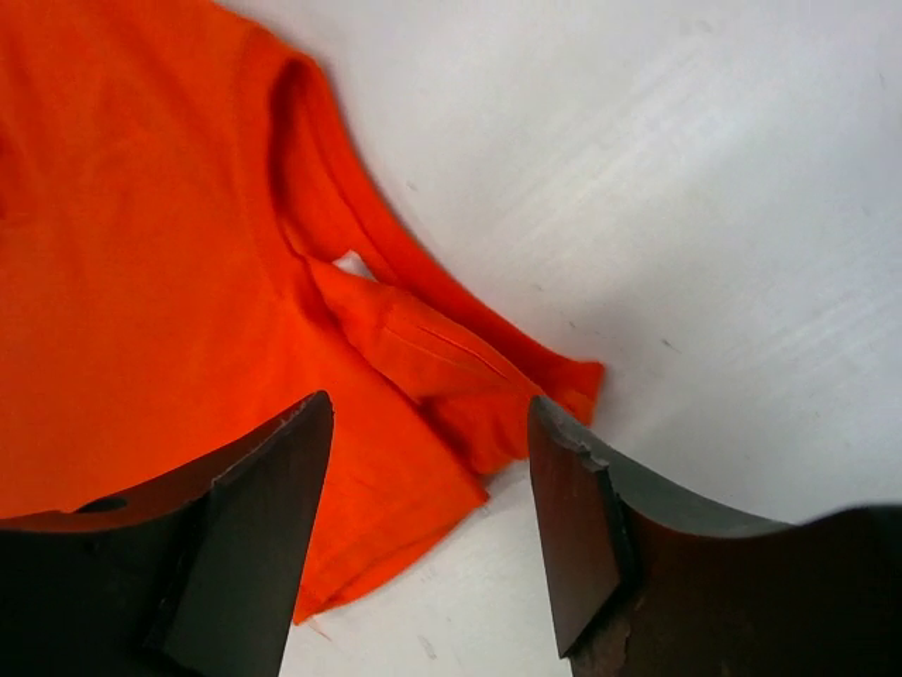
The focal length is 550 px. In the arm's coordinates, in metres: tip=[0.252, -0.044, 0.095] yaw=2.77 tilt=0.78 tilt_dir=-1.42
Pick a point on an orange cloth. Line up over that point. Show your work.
Orange cloth: pixel (186, 186)
Going straight down, the gripper lands at: (523, 348)
Error right in the image ≈ -0.173 m
Error up in the image ≈ 0.064 m
Image right, in the arm's axes = (cos(yaw), sin(yaw)) = (cos(2.77), sin(2.77)) = (-0.932, 0.363)
Image up, in the arm's axes = (-sin(yaw), cos(yaw)) = (-0.363, -0.932)
Move = error right × image right + error up × image up = -0.173 × (-0.932, 0.363) + 0.064 × (-0.363, -0.932) = (0.138, -0.122) m
Target = tip + move = (0.252, -0.044) + (0.138, -0.122) = (0.390, -0.166) m
Length of the move = √(0.138² + (-0.122)²) = 0.184 m
Lined up before the move (within 0.02 m)? 0.184 ≥ 0.02, so no
